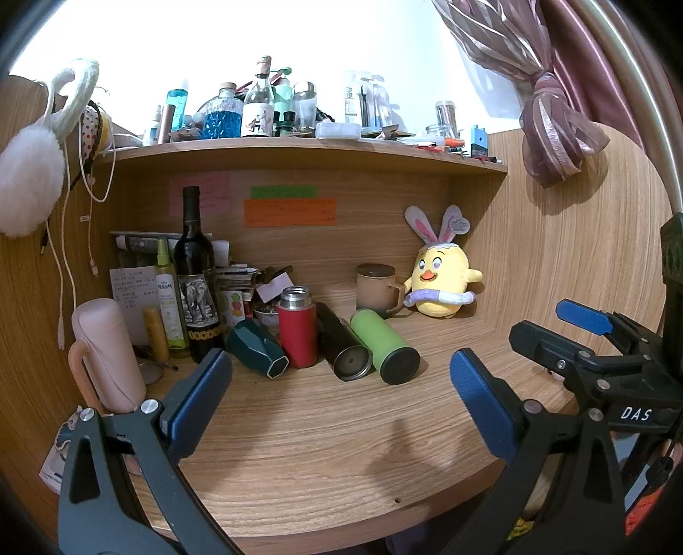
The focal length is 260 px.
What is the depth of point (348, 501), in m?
0.181
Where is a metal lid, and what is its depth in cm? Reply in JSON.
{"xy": [371, 270], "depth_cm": 57.3}
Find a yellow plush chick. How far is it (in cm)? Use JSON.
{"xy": [442, 274], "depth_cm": 55.8}
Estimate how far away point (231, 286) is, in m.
0.452
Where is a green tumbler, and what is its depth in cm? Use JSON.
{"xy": [397, 361], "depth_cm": 35.5}
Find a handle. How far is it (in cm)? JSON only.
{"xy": [401, 293], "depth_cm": 55.8}
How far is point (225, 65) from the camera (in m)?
0.429
